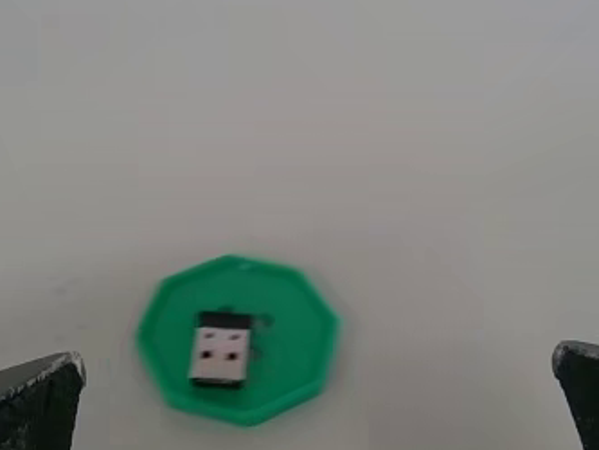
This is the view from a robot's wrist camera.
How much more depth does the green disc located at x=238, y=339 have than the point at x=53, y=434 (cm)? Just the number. 7.3
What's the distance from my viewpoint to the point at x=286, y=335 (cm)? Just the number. 16.3
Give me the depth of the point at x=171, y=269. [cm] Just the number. 18.2
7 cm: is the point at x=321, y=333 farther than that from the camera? yes
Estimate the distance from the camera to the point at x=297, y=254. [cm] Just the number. 18.7
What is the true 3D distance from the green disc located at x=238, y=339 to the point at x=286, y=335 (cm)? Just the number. 1.2
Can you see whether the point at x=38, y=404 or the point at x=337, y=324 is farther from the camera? point at x=337, y=324
